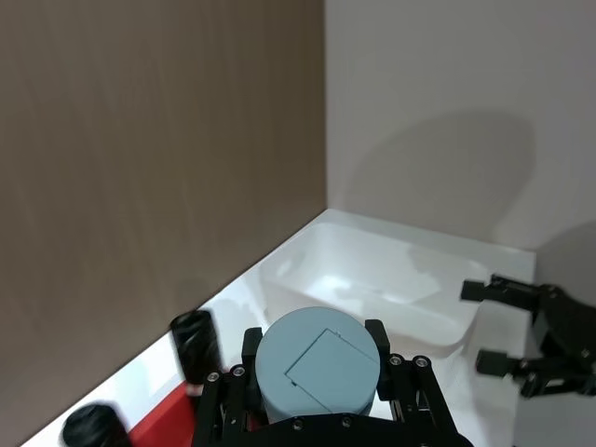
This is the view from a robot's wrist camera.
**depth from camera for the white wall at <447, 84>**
~0.713 m

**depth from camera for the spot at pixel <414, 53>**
~0.719 m

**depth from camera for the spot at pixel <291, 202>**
~0.837 m

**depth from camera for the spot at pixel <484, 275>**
~0.538 m

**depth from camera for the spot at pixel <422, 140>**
~0.786 m

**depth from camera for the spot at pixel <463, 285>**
~0.319 m

